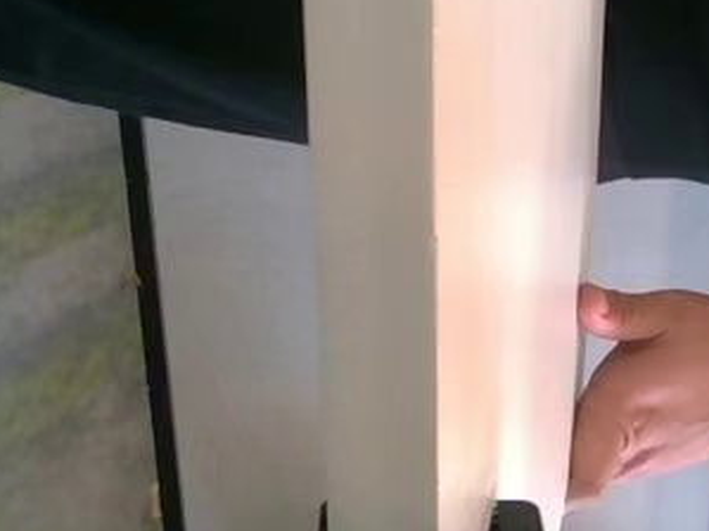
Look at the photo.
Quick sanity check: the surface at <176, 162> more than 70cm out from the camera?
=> Yes
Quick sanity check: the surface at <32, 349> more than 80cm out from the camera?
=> Yes
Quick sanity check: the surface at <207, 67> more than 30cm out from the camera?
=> Yes
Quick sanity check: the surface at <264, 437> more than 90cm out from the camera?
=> Yes
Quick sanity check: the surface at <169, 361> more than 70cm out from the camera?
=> Yes
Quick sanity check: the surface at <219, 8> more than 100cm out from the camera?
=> No
